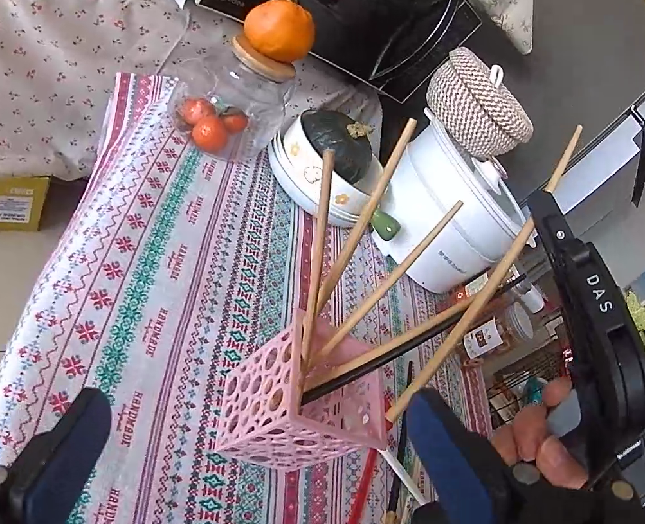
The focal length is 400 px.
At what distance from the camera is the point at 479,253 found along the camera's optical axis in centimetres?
51.2

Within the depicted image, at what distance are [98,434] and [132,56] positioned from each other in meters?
0.525

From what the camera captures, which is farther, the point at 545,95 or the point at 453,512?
the point at 545,95

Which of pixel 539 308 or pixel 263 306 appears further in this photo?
pixel 539 308

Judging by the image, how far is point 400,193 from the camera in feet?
1.734

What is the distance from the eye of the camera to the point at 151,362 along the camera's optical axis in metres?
0.254

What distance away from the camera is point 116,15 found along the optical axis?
1.243ft

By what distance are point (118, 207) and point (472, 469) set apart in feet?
1.053

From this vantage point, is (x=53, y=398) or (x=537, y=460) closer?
(x=537, y=460)

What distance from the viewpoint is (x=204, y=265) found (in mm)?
334

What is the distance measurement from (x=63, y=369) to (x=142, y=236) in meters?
0.134

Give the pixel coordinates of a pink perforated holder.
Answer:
(304, 399)

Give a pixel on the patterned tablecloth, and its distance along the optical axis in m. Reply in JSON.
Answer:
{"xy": [172, 460], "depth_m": 0.223}

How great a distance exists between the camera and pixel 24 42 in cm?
33.1

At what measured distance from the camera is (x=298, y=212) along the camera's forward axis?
0.480 meters

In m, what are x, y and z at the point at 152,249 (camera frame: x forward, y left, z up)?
(0.305, 0.139, 0.011)

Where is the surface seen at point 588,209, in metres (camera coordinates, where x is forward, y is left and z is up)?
(0.743, -0.610, 0.124)

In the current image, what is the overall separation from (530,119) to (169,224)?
0.723 metres

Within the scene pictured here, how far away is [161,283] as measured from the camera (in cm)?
29.3
